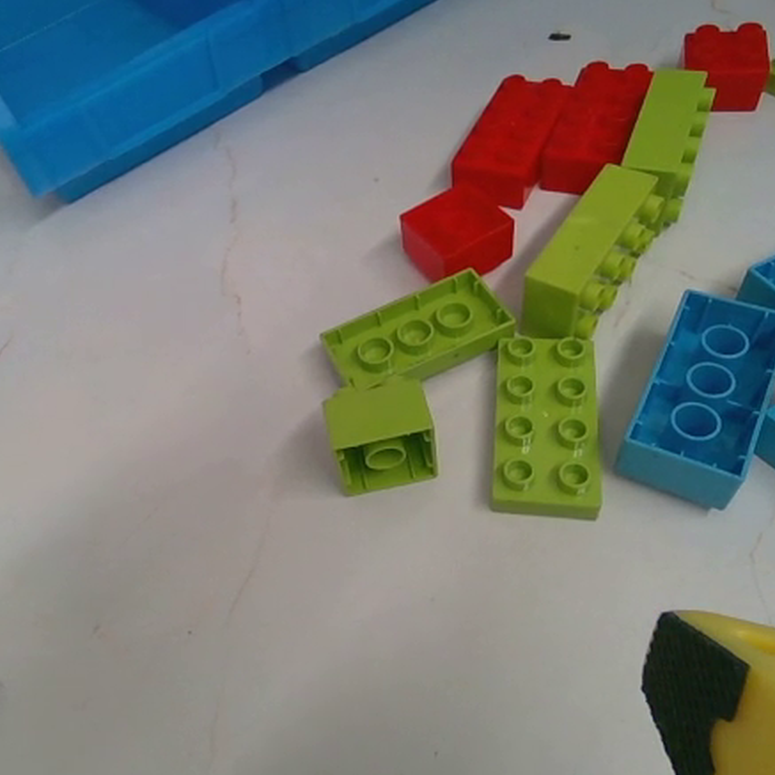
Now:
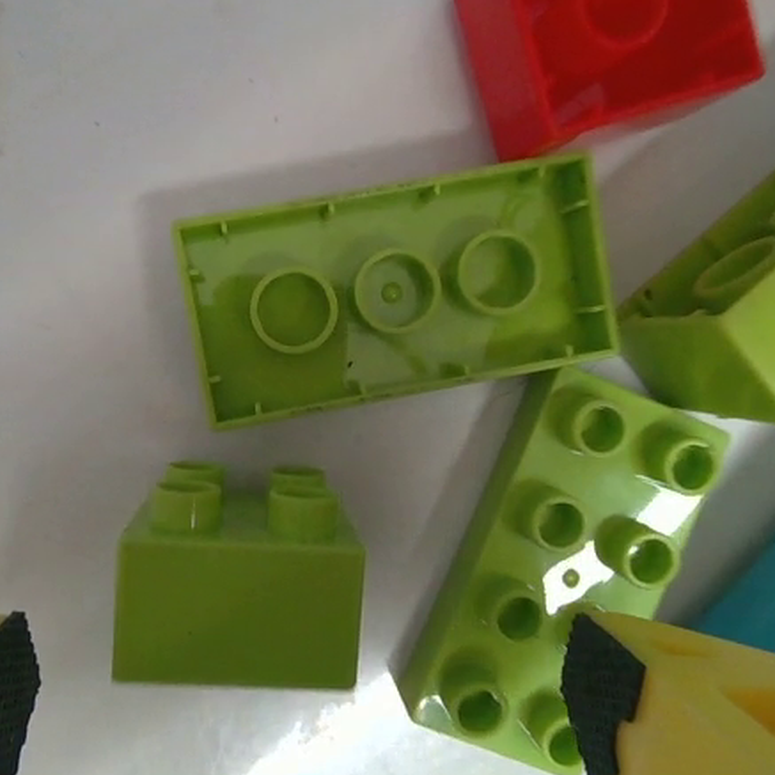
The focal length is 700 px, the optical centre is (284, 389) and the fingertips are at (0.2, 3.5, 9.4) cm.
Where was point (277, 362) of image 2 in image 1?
[372, 371]
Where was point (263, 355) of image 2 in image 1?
[366, 370]
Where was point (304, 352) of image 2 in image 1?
[384, 361]
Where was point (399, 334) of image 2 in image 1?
[422, 345]
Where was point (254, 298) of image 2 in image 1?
[358, 350]
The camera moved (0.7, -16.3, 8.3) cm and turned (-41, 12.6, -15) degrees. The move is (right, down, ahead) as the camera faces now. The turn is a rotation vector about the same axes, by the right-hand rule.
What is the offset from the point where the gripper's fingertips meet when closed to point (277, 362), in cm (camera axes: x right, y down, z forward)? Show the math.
Same point in image 1: (372, 371)
Lens distortion: small
Corrected for the turn = (372, 371) rotated by (41, -12.6, 15) degrees = (301, -231)
Parallax in y = -231 - 362 = -593 px
Pixels from centre = -231 - 389 = -620 px
Depth = (focal length · move down - pixels from centre · move ahead) / parallax = (700 · (-16.3) - (-620) · 8.3) / (-593) = (-11410 - (-5146)) / (-593) = -6264 / (-593) = 10.6 cm
Right of the camera = (x - centre x) · depth / focal length = (277 - 284) · 10.6 / 700 = -0.1 cm
Down from the camera = (y - centre y) · depth / focal length = (362 - 389) · 10.6 / 700 = -0.4 cm
From the fingertips = (right, down, depth) - fingertips = (-0.1, -0.4, 10.6) - (0.2, 3.5, 9.4) = (-0.3, -3.9, 1.2) cm
Between the fingers? no
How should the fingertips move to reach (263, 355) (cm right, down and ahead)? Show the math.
Same point in image 1: (366, 370)
Lens distortion: small
Corrected for the turn = (366, 370) rotated by (41, -12.6, 15) degrees = (294, -236)
Parallax in y = -236 - 355 = -591 px
Pixels from centre = -236 - 389 = -625 px
Depth = (focal length · move down - pixels from centre · move ahead) / parallax = (700 · (-16.3) - (-625) · 8.3) / (-591) = (-11410 - (-5187.5)) / (-591) = -6222.5 / (-591) = 10.5 cm
Right of the camera = (x - centre x) · depth / focal length = (263 - 284) · 10.5 / 700 = -0.3 cm
Down from the camera = (y - centre y) · depth / focal length = (355 - 389) · 10.5 / 700 = -0.5 cm
From the fingertips = (right, down, depth) - fingertips = (-0.3, -0.5, 10.5) - (0.2, 3.5, 9.4) = (-0.5, -4.0, 1.1) cm
Between the fingers? no
